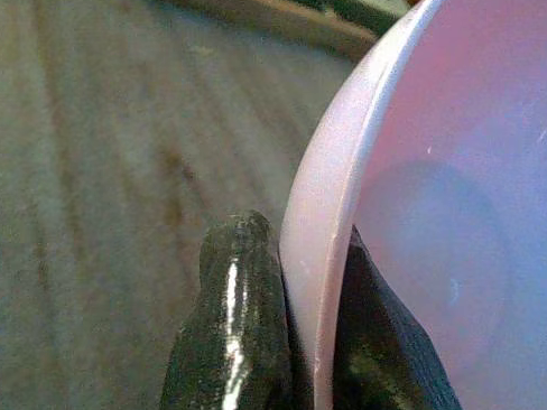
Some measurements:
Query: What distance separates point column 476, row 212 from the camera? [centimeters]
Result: 13.9
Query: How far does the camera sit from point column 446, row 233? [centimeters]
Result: 13.4
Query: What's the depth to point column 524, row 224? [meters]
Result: 0.145
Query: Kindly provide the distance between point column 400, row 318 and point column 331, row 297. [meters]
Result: 0.011
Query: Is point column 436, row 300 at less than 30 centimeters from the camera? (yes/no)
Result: Yes.
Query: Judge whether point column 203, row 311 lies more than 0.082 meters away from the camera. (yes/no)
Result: No.
